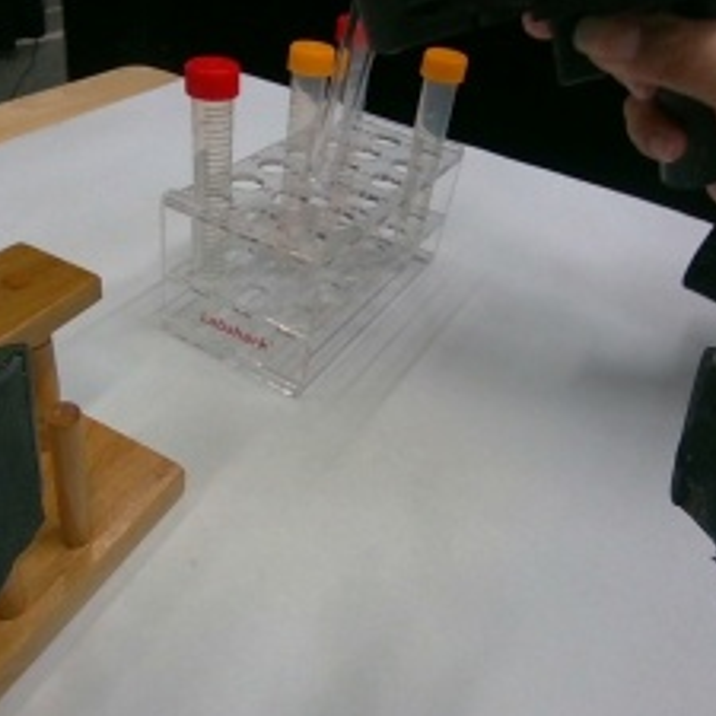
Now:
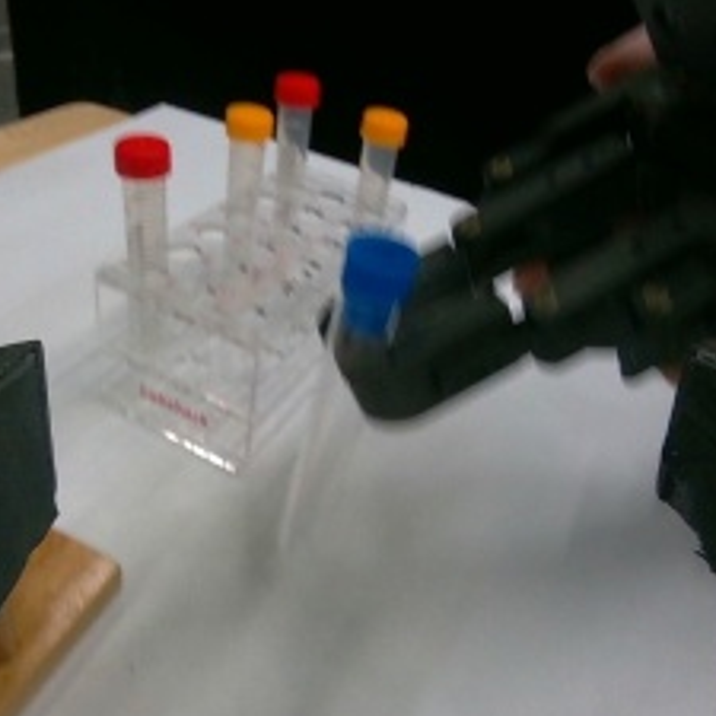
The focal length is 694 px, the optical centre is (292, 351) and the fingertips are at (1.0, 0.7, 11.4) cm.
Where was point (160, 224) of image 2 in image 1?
[226, 152]
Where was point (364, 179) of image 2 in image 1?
[421, 121]
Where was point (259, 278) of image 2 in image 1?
[319, 209]
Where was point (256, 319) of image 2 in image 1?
[315, 248]
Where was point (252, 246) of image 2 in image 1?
[312, 180]
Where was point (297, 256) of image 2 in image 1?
[356, 190]
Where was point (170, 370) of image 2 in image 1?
[231, 296]
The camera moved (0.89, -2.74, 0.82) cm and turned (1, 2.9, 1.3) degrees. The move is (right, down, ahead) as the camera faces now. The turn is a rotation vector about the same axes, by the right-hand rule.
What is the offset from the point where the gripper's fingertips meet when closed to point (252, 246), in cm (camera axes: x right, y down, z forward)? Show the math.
Same point in image 1: (312, 180)
Lens distortion: small
Corrected for the turn = (312, 180) rotated by (-1, -2.9, -1.3) degrees = (273, 193)
Disparity in y = 193 - 246 = -53 px
Pixels from centre = 193 - 351 = -158 px
Depth = (focal length * move down - pixels from centre * move ahead) / disparity = (694 * (-2.74) - (-158) * 0.82) / (-53) = (-1901.56 - (-129.56)) / (-53) = -1772 / (-53) = 33.4 cm
Right of the camera = (x - centre x) * depth / focal length = (252 - 292) * 33.4 / 694 = -1.9 cm
Down from the camera = (y - centre y) * depth / focal length = (246 - 351) * 33.4 / 694 = -5.1 cm
Offset = (right, down, depth) - fingertips = (-1.9, -5.1, 33.4) - (1.0, 0.7, 11.4) = (-2.9, -5.8, 22.0) cm
If I closed now, would that point be between the fingertips? no
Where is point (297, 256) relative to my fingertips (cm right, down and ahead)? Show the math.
Same point in image 1: (356, 190)
Lens distortion: small
Corrected for the turn = (356, 190) rotated by (-1, -2.9, -1.3) degrees = (317, 202)
Disparity in y = 202 - 256 = -54 px
Pixels from centre = 202 - 351 = -149 px
Depth = (focal length * move down - pixels from centre * move ahead) / disparity = (694 * (-2.74) - (-149) * 0.82) / (-54) = (-1901.56 - (-122.18)) / (-54) = -1779.38 / (-54) = 33.0 cm
Right of the camera = (x - centre x) * depth / focal length = (297 - 292) * 33.0 / 694 = 0.2 cm
Down from the camera = (y - centre y) * depth / focal length = (256 - 351) * 33.0 / 694 = -4.5 cm
Offset = (right, down, depth) - fingertips = (0.2, -4.5, 33.0) - (1.0, 0.7, 11.4) = (-0.8, -5.2, 21.6) cm
If I closed now, would that point be between the fingertips? no
